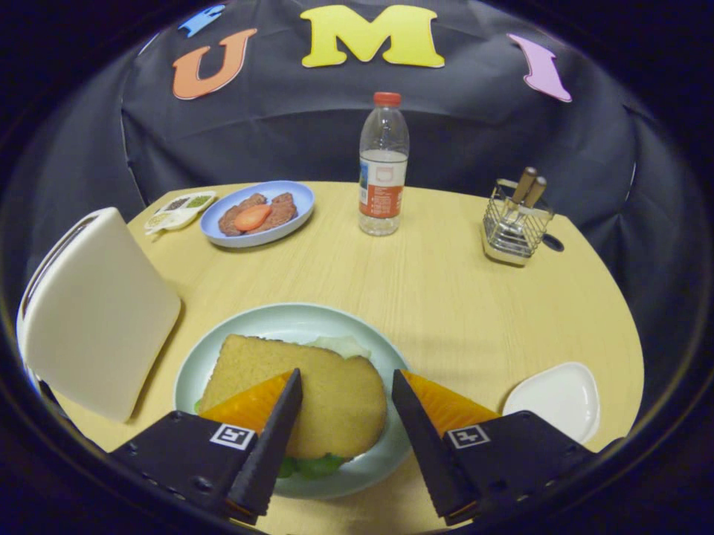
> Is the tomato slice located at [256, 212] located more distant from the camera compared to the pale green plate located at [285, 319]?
Yes.
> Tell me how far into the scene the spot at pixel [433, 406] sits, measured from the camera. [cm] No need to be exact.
9
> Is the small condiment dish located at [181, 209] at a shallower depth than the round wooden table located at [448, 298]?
No.
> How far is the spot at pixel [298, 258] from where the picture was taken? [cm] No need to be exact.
31
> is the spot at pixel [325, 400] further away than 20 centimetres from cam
No.
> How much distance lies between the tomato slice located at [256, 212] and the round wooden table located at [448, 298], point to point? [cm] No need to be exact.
31
